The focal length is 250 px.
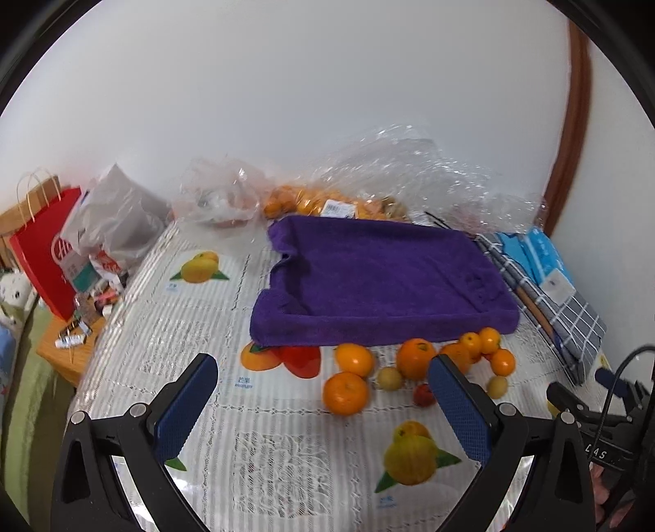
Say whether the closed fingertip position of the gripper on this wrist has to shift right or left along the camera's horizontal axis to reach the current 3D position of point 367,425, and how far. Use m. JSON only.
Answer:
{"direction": "right", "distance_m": 0.040}

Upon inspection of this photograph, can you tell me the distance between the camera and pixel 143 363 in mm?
213

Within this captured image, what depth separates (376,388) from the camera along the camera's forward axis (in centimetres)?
23.1

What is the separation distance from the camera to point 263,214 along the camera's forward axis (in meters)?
0.438

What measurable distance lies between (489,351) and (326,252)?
269 mm

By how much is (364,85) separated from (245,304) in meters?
0.455

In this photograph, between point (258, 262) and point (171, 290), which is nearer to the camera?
point (171, 290)

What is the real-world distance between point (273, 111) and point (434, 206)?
378 millimetres

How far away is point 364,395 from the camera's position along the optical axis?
201 mm

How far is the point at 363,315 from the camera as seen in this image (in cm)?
29.4

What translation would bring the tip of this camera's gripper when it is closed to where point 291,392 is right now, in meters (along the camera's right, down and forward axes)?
(-0.030, 0.067, 0.090)

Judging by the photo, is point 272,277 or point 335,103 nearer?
point 272,277

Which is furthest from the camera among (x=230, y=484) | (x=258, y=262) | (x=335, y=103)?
(x=335, y=103)

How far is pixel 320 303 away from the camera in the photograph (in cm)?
30.1

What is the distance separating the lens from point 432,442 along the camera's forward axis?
0.187 metres

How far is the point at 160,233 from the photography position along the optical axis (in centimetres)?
47.7

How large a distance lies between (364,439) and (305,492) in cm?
7.2

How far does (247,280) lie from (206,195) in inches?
5.26

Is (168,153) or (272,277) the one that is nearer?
(272,277)

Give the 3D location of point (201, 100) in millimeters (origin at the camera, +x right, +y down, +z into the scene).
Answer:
(-249, -376, 366)

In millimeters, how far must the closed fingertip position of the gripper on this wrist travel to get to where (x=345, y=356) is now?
108

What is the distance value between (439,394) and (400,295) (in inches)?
9.45

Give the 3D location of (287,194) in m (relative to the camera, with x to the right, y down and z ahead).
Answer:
(-0.069, -0.173, 0.463)

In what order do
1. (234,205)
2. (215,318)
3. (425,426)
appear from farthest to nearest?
1. (234,205)
2. (215,318)
3. (425,426)

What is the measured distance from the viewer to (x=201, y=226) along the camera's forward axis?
40.6cm

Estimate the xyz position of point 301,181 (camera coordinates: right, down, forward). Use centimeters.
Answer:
(-4.5, -20.6, 47.8)

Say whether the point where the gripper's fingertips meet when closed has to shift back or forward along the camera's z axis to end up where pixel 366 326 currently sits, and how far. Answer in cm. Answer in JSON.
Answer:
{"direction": "forward", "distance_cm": 11.8}
